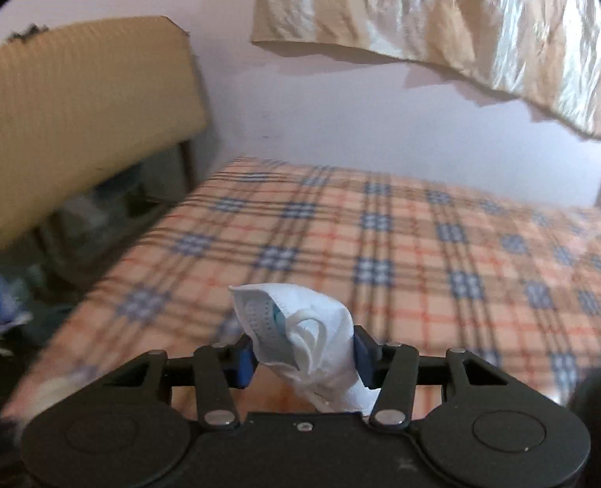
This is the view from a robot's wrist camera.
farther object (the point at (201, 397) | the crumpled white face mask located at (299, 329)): crumpled white face mask located at (299, 329)
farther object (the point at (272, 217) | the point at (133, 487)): point at (272, 217)
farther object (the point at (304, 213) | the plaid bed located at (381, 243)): point at (304, 213)
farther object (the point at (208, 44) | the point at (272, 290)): point at (208, 44)
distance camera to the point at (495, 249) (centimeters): 30.4
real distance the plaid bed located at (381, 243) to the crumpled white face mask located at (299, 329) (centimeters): 22.8
